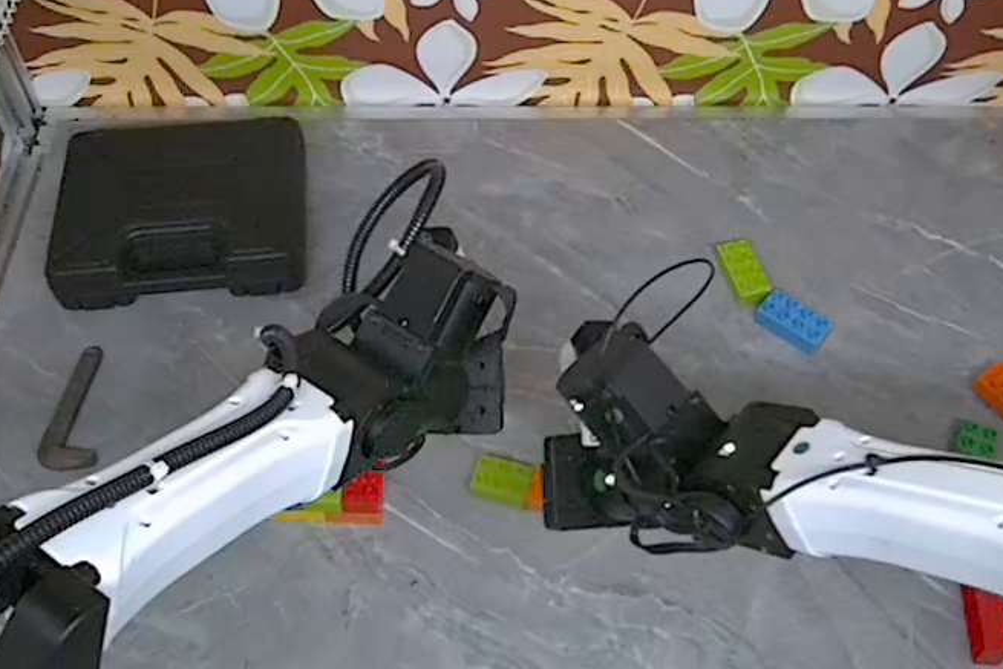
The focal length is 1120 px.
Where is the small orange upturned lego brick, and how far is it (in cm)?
(1000, 386), 100.0 cm
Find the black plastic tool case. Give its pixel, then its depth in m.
(126, 221), 1.059 m
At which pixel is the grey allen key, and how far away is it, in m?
(55, 447), 0.972 m
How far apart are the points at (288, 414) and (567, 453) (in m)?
0.268
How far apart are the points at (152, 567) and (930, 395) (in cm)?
76.0
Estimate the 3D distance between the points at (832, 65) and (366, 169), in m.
0.520
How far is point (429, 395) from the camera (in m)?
0.708
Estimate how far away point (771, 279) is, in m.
1.076
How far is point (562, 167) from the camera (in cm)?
118.7
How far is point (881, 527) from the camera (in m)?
0.569
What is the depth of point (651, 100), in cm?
126.4
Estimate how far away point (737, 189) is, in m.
1.171
